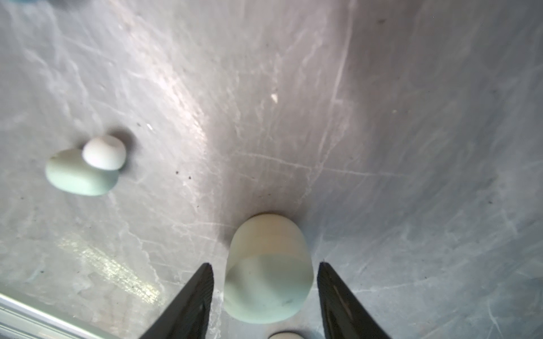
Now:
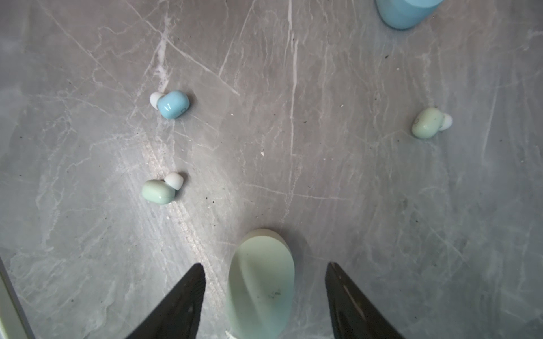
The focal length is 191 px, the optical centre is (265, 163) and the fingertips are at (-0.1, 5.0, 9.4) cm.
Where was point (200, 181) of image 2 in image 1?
[160, 147]
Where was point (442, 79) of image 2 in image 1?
out of view
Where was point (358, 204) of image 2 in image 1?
[420, 182]
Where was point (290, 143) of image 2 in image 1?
[335, 76]
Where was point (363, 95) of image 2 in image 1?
out of view
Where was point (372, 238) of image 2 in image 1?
[418, 219]
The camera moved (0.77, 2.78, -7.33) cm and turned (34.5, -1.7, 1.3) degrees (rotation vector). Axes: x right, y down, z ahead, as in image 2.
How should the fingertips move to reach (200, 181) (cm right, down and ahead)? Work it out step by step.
Match in image 1: (160, 147)
Lens distortion: small
Corrected for the turn = (160, 147) rotated by (-34.5, 1.7, -1.3) degrees = (153, 274)
Shift in y = 274 - 181 = 93 px
Pixels from centre = 274 - 163 = 111 px
Depth = (focal length × move down - pixels from centre × move ahead) / shift = (191 × 2.78 - 111 × (-7.33)) / 93 = (530.98 - (-813.63)) / 93 = 1344.61 / 93 = 14.5 cm
Right of the camera = (x - centre x) × depth / focal length = (200 - 265) × 14.5 / 191 = -4.9 cm
Down from the camera = (y - centre y) × depth / focal length = (181 - 163) × 14.5 / 191 = 1.4 cm
From the fingertips = (right, down, depth) - fingertips = (-4.9, 1.4, 14.5) - (-0.1, 5.0, 9.4) = (-4.8, -3.6, 5.1) cm
Is that point where the fingertips would close? no
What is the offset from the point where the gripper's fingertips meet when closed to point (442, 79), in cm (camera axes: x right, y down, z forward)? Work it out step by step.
Match in image 1: out of view, so can't triangulate
Depth by eye ≈ 14.8 cm
Right of the camera ≈ 13.8 cm
Down from the camera ≈ -6.1 cm
From the fingertips = (right, down, depth) - fingertips = (13.8, -6.1, 14.8) - (-0.1, 5.0, 9.4) = (13.9, -11.1, 5.4) cm
Is that point where the fingertips would close? no
